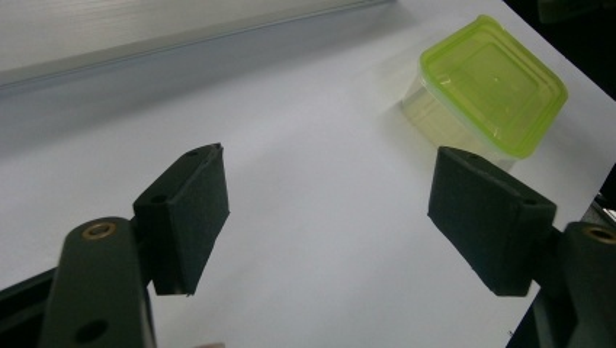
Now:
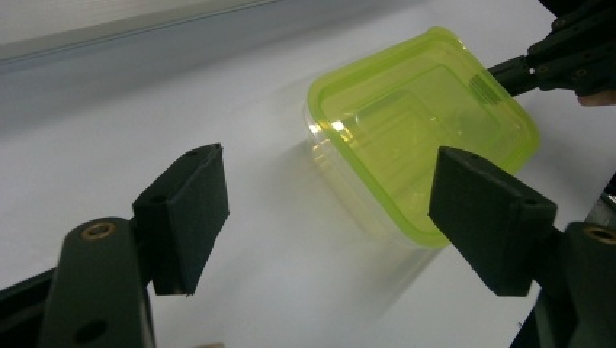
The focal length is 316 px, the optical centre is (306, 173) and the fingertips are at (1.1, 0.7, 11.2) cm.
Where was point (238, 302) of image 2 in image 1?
[242, 303]
